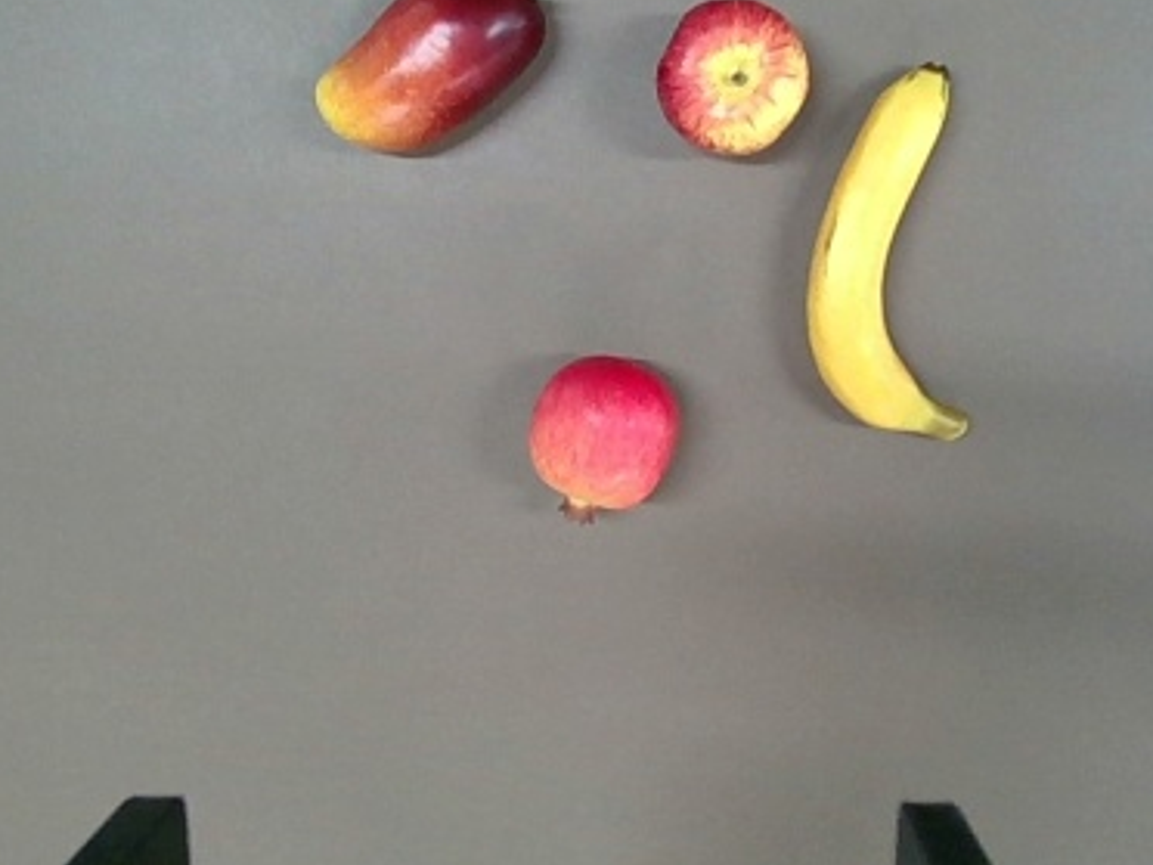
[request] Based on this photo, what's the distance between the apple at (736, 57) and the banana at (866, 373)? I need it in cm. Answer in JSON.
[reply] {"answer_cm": 17.0}
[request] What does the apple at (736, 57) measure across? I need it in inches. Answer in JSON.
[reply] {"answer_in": 2.7}
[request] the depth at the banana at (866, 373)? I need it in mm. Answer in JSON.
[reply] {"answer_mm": 611}
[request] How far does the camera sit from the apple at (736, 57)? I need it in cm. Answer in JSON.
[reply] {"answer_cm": 56.1}
